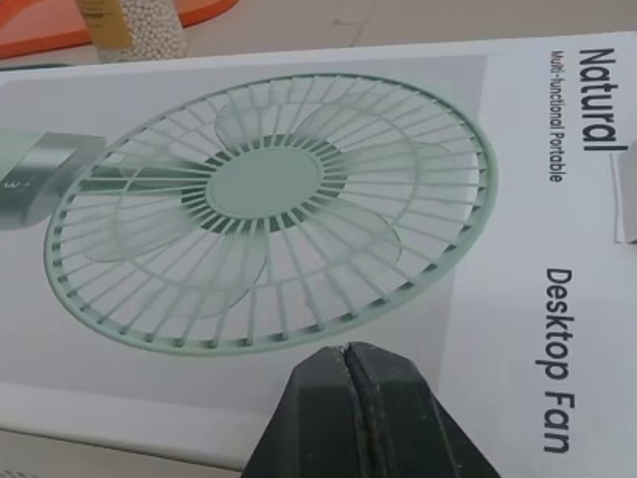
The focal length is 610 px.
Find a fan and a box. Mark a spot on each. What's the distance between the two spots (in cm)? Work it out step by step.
Fan: pixel (278, 211), depth ≈ 14.2 cm
Box: pixel (86, 266), depth ≈ 14.0 cm
Offset in the image plane ≈ 4.6 cm
Depth offset = 14.2 − 14.0 = 0.2 cm
Total distance = √(offset in the image plane² + depth offset²) = √(4.6² + 0.2²) = 4.6 cm
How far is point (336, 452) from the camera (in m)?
0.068
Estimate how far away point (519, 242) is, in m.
0.124
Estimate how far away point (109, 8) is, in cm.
35.1
